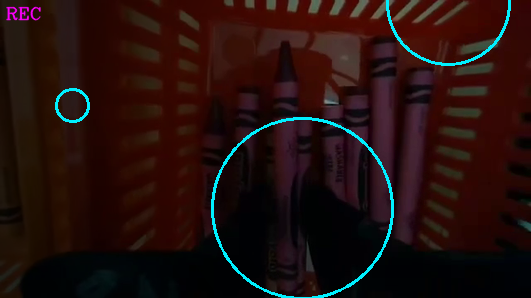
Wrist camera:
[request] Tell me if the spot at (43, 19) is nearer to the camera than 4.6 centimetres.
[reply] no
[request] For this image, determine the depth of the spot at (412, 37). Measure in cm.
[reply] 11.4 centimetres
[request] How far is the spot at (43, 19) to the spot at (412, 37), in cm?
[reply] 13.7 centimetres
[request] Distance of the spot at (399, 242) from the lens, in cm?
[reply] 6.2 centimetres
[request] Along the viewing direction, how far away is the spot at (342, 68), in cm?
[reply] 11.9 centimetres
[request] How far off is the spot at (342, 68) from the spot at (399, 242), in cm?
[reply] 8.1 centimetres
